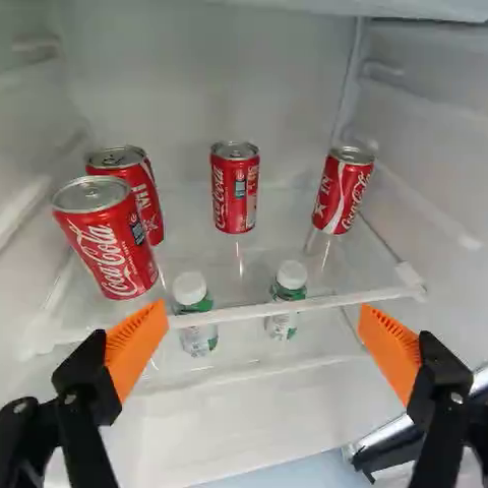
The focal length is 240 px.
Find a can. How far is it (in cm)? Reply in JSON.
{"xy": [234, 187], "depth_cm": 27.2}
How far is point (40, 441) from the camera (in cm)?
9.9
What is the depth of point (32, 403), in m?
0.101
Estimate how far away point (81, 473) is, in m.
0.076
